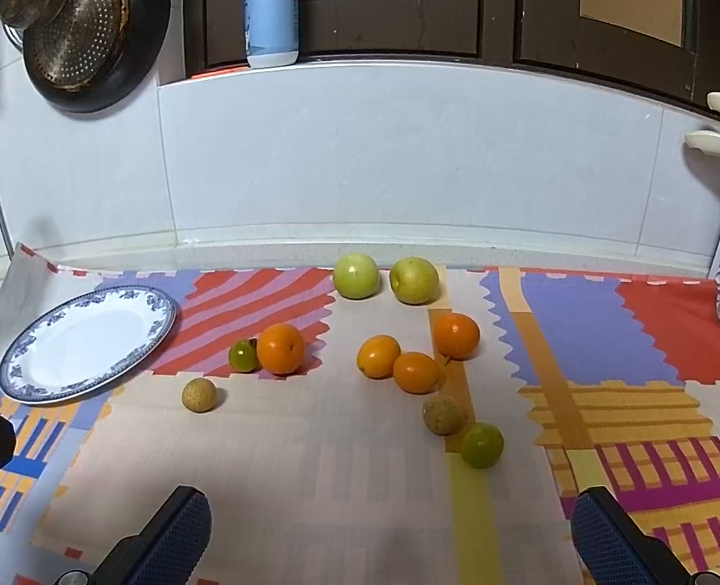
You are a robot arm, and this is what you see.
As for point (351,119) and point (272,492), the farther away is point (351,119).
In this image, the depth of point (276,378) is roughly 353 mm.
When point (675,393) and point (50,302) are compared by distance to the camera, the closer is point (675,393).
Seen from the camera, point (597,64) lies at a depth of 440 mm.
The camera is separated from point (393,48) by 468 mm.
